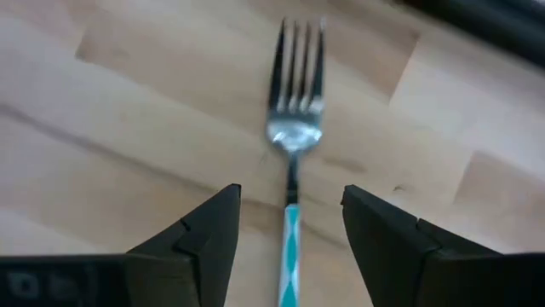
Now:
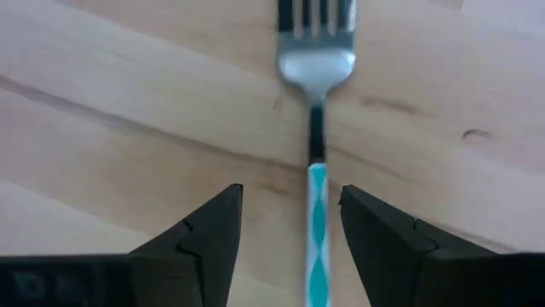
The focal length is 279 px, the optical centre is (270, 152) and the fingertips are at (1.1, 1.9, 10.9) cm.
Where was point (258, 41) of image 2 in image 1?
[252, 112]
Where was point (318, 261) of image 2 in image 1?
[290, 287]
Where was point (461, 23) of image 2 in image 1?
[391, 114]
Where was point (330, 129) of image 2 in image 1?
[302, 179]
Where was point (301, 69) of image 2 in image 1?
[283, 134]
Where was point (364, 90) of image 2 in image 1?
[326, 153]
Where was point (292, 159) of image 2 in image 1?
[272, 202]
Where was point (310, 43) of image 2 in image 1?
[291, 117]
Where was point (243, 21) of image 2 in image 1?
[242, 96]
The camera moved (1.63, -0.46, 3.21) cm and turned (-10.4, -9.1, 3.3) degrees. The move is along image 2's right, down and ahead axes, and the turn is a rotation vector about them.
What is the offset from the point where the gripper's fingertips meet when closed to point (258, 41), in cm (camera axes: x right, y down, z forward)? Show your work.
Same point in image 1: (252, 112)
Lens distortion: small
Without the rotation = (252, 112) rotated by (10.4, 9.1, -3.3) degrees = (293, 58)
Disparity in x = 293 - 258 = 35 px
Pixels from centre = 293 - 270 = 23 px
Depth = (focal length * move right - pixels from centre * move ahead) / disparity = (279 * 1.63 - 23 * 3.21) / 35 = (454.77 - 73.83) / 35 = 380.94 / 35 = 10.9 cm
Right of the camera = (x - centre x) * depth / focal length = (258 - 270) * 10.9 / 279 = -0.5 cm
Down from the camera = (y - centre y) * depth / focal length = (41 - 152) * 10.9 / 279 = -4.3 cm
Offset = (right, down, depth) - fingertips = (-0.5, -4.3, 10.9) - (1.1, 1.9, 10.9) = (-1.6, -6.2, 0.0) cm
Between the fingers? no
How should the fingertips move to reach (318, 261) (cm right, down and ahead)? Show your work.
Same point in image 1: (290, 287)
Lens distortion: small
Without the rotation = (290, 287) rotated by (10.4, 9.1, -3.3) degrees = (339, 229)
Disparity in y = 229 - 261 = -32 px
Pixels from centre = 229 - 152 = 77 px
Depth = (focal length * move down - pixels from centre * move ahead) / disparity = (279 * (-0.46) - 77 * 3.21) / (-32) = (-128.34 - 247.17) / (-32) = -375.51 / (-32) = 11.7 cm
Right of the camera = (x - centre x) * depth / focal length = (318 - 270) * 11.7 / 279 = 2.0 cm
Down from the camera = (y - centre y) * depth / focal length = (261 - 152) * 11.7 / 279 = 4.6 cm
Offset = (right, down, depth) - fingertips = (2.0, 4.6, 11.7) - (1.1, 1.9, 10.9) = (0.9, 2.7, 0.8) cm
Between the fingers? no
